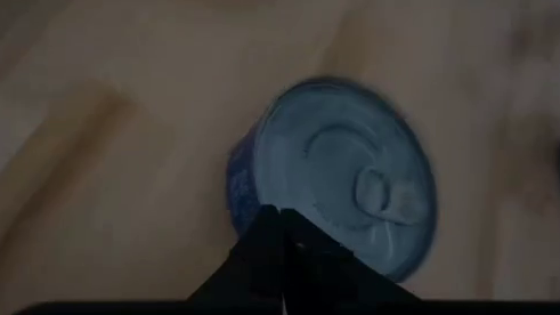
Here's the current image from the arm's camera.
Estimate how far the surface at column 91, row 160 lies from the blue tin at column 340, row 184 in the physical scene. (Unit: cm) approx. 9.1 centimeters
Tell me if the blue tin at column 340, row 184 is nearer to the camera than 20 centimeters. yes
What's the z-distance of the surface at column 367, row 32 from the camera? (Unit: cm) approx. 22.7 centimeters
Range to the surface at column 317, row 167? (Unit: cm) approx. 13.1 centimeters
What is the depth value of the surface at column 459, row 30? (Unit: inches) approx. 10.8 inches
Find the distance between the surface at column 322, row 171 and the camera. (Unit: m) approx. 0.132 meters
